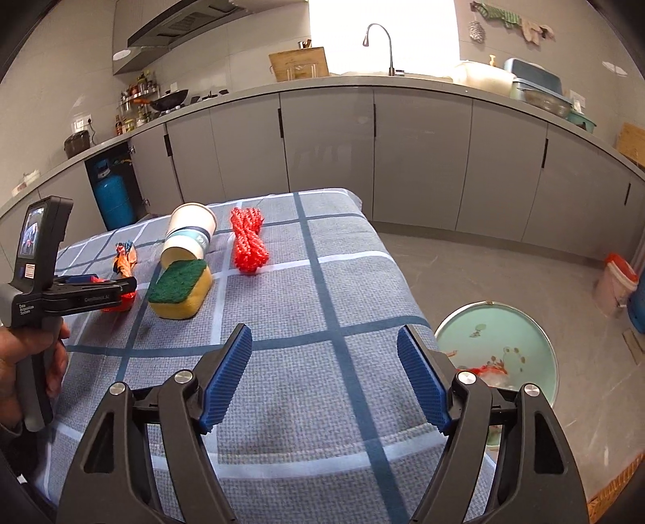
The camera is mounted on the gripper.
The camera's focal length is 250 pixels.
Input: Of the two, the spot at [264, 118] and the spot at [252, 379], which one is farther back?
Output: The spot at [264, 118]
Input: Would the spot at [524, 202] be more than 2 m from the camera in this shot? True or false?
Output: False
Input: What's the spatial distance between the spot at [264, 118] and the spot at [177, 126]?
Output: About 0.622 m
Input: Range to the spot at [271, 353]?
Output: About 0.190 m
